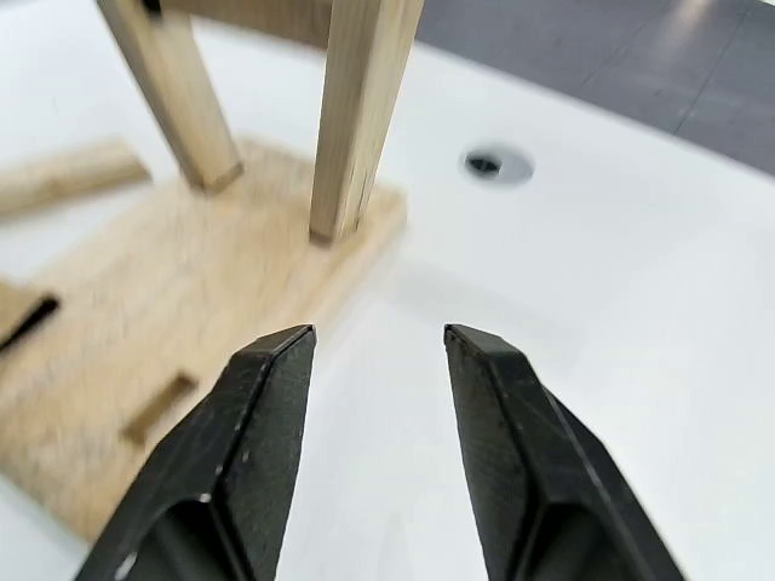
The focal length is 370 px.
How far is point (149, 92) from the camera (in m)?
0.182
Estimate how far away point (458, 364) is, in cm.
8.8
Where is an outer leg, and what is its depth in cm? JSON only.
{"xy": [158, 45], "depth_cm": 16.5}
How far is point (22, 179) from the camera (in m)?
0.233
